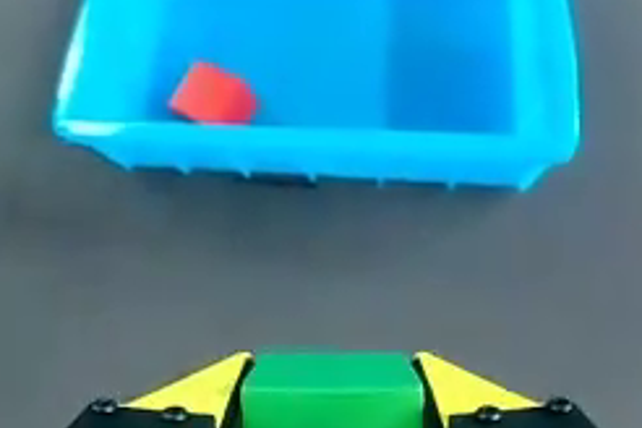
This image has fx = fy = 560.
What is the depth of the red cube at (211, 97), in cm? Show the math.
True size ≈ 4.0 cm
Edge pixels: (181, 82), (251, 117)
Size in the image = √((251 - 181)² + (117 - 82)²) = 78 px
Distance = focal length · true size / size in the image = 560 · 4.0 / 78 = 28.7 cm
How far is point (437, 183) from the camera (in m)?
0.273
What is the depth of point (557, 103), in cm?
21.0
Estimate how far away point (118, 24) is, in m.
0.267
